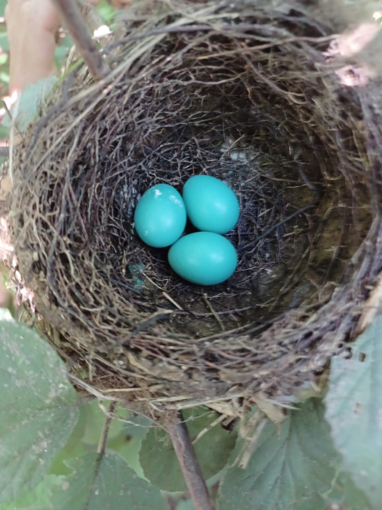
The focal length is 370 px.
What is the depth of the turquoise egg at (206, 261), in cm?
13.1
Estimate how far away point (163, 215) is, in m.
0.125
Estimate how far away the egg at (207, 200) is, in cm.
13.7
